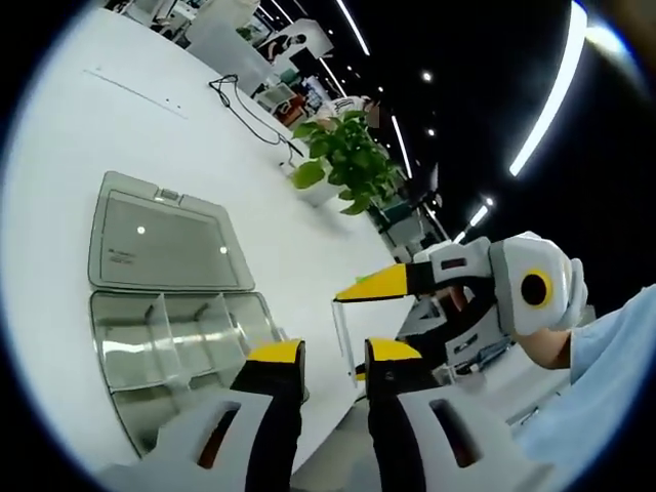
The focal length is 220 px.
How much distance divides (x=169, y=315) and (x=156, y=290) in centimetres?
4.1

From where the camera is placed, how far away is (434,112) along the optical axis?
3.201m

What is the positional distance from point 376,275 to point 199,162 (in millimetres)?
325

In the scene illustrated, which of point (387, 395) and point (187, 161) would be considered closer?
point (387, 395)

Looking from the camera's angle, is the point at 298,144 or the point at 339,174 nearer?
the point at 339,174

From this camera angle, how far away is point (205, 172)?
11.37 inches

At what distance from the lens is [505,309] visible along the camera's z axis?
0.400 feet

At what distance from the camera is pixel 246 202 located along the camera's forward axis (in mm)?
353

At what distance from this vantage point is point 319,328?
327 mm

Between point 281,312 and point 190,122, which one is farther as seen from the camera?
point 190,122

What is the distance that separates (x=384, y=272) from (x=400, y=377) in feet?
0.234

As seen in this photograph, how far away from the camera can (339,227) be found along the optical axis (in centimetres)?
81.0

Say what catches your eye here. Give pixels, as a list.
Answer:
- clear rectangular plastic divider [345,332]

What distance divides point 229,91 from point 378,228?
171.9cm

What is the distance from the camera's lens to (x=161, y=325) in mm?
101

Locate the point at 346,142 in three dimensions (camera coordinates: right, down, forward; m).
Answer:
(0.038, -0.280, 0.552)

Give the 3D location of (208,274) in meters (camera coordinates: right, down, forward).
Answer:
(-0.117, 0.028, 0.178)

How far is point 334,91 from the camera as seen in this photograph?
14.334 feet
